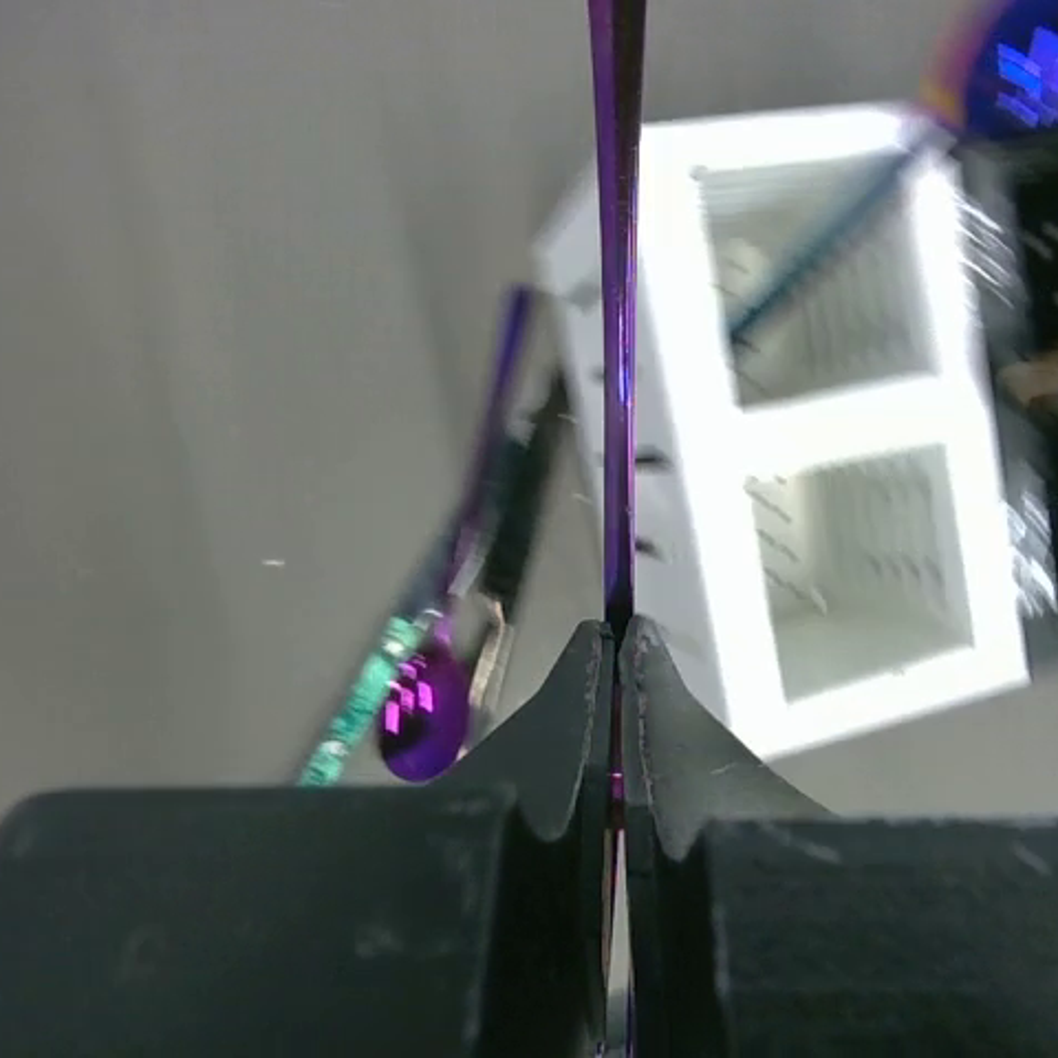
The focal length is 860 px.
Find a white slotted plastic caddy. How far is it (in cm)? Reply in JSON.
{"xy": [825, 567], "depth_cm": 37.9}
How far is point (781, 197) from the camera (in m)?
0.294
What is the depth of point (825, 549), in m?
0.376
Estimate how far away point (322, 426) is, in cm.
35.0
